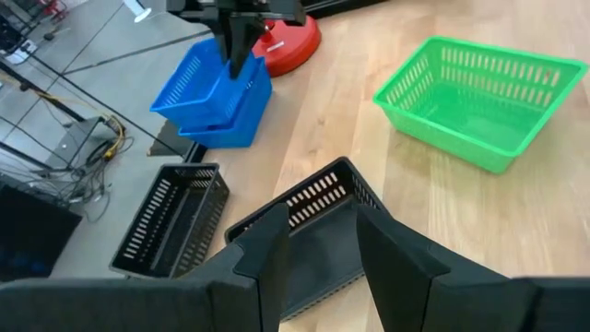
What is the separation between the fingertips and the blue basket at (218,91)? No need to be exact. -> 32 cm
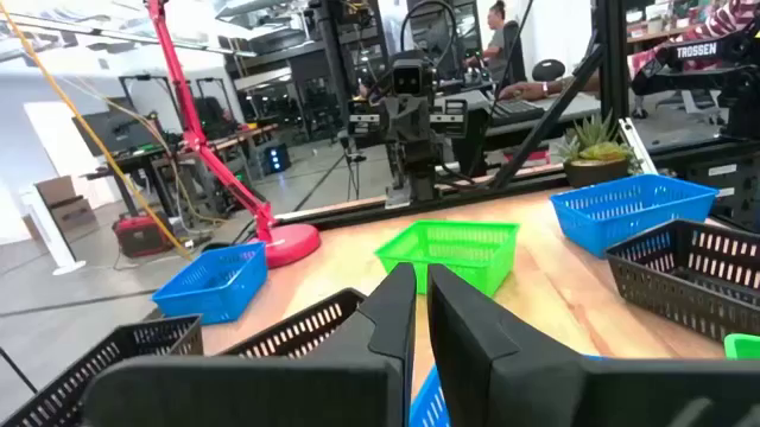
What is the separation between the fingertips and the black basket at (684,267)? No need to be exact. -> 42 cm
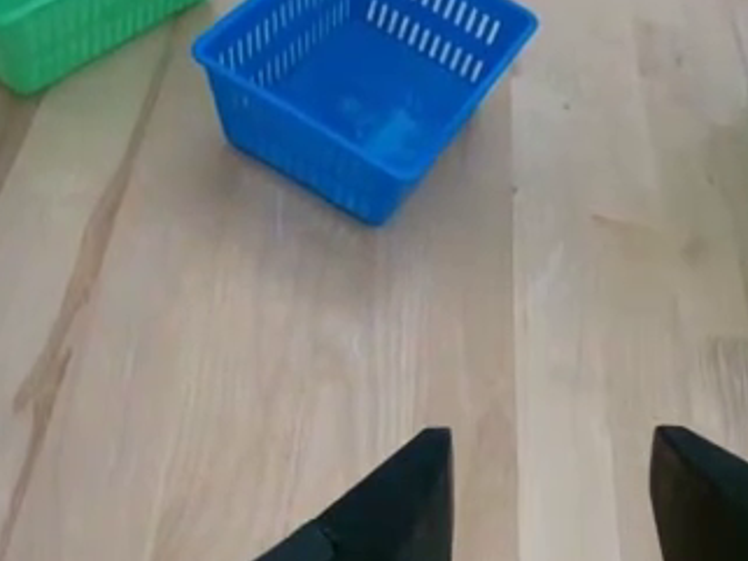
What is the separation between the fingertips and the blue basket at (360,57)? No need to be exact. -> 37 cm
